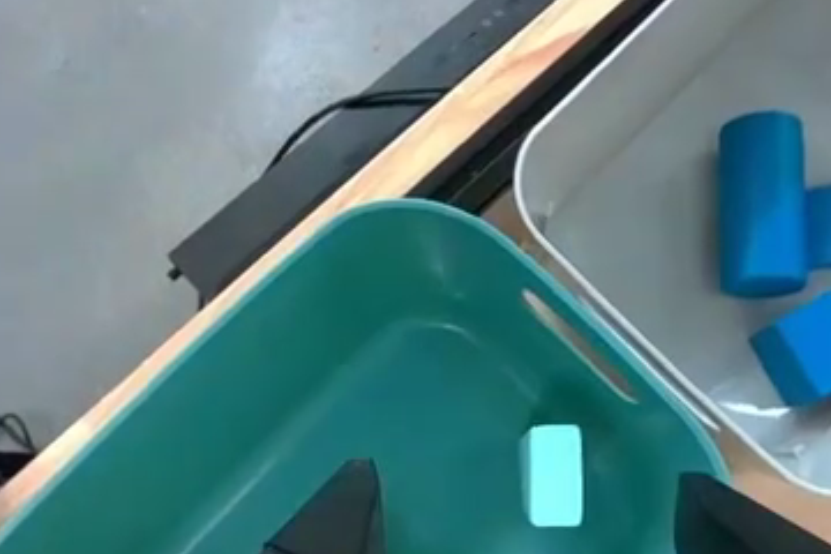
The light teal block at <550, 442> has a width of 1.7 centimetres.
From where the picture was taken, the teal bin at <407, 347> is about 28.0 centimetres away.
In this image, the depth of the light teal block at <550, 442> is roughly 21.9 centimetres.
